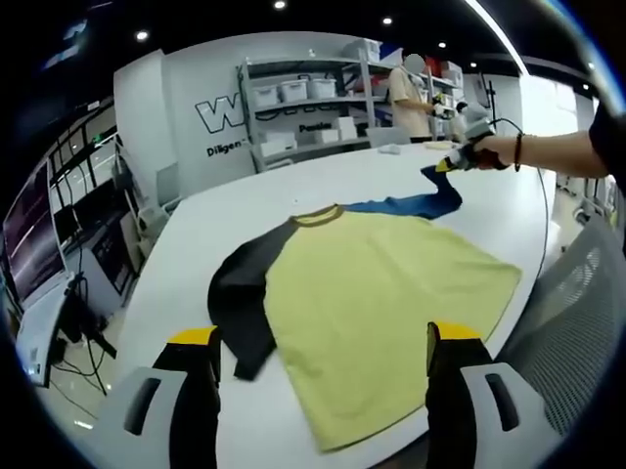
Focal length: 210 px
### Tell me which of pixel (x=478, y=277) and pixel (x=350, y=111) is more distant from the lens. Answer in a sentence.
I think pixel (x=350, y=111).

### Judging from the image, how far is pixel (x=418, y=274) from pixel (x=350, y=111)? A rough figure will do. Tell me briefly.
Approximately 316 centimeters.

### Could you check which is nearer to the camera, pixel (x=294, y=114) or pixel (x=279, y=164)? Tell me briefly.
Closer: pixel (x=279, y=164)

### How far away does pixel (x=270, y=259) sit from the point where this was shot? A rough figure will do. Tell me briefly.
Close to 36 centimeters.

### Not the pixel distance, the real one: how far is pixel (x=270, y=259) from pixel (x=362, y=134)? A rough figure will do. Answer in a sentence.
It's about 294 centimeters.

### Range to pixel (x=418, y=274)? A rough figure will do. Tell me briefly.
Estimated at 28 centimeters.

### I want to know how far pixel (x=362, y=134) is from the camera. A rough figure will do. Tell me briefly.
Looks like 276 centimeters.

